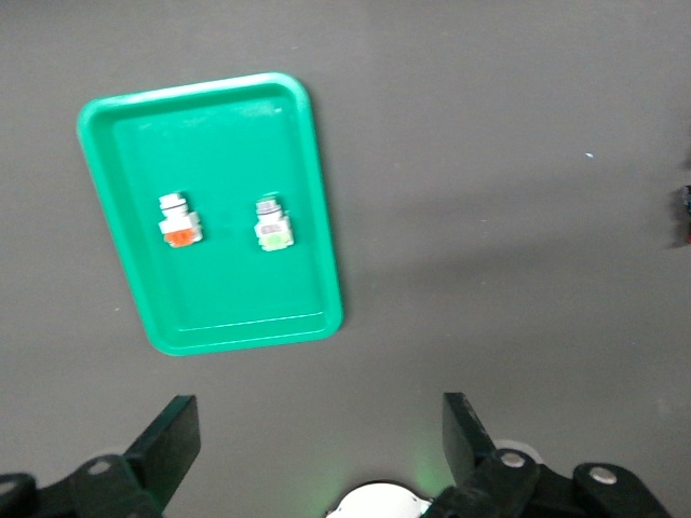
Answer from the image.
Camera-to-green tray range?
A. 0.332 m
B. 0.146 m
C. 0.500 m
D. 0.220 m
C.
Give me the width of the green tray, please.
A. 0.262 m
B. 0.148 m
A.
